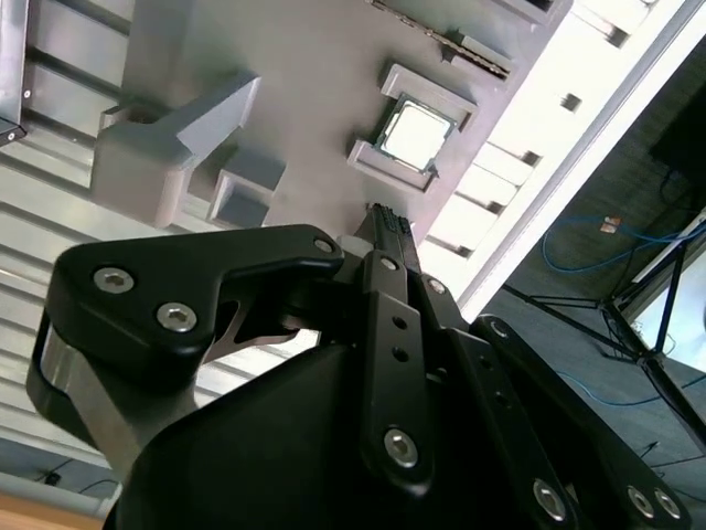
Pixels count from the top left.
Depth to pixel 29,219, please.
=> Pixel 29,219 sits about 12.7 in away.
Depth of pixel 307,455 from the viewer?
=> 2.5 in from the camera.
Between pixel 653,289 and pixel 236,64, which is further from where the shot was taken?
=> Pixel 653,289 is more distant.
